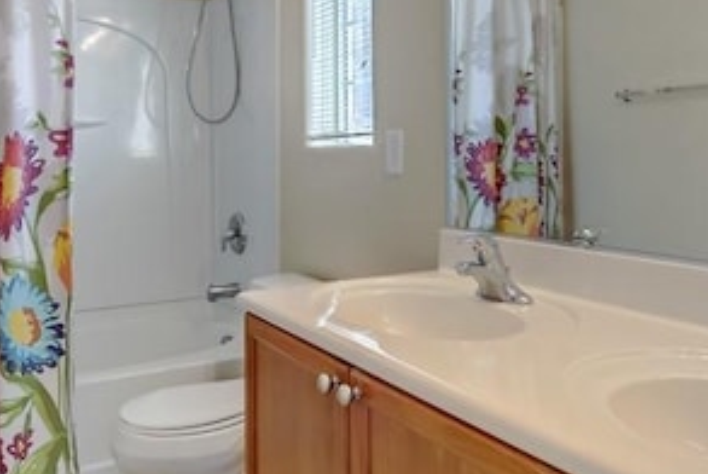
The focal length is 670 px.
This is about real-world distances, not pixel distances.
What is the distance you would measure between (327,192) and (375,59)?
1.64 ft

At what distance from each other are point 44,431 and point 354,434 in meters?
1.40

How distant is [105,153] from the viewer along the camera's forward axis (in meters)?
2.91

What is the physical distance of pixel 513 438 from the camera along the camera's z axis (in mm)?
775

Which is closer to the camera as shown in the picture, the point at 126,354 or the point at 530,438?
the point at 530,438

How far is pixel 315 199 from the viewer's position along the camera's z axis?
2.26 m

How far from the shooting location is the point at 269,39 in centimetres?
252

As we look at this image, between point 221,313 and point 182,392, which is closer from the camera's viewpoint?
point 182,392

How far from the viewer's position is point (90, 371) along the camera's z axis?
250 cm

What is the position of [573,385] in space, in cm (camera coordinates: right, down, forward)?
(28, 18, 87)

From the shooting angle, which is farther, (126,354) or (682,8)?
(126,354)

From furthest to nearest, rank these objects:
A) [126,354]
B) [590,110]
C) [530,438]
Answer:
[126,354], [590,110], [530,438]

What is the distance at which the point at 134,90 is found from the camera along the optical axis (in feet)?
9.62

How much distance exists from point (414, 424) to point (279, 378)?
45cm

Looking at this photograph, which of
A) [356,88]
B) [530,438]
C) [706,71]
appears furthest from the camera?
[356,88]

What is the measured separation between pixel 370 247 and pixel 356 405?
0.93 metres

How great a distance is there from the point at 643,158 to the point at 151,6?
7.84 ft

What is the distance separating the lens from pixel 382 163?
1.90 m

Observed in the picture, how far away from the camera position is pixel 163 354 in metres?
2.91

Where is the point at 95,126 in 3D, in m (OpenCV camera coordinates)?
(-1.12, -0.49, 2.88)

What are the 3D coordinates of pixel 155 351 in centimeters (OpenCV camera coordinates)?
(-84, 47, 292)

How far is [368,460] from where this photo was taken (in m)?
1.07

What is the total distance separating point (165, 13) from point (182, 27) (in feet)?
0.31
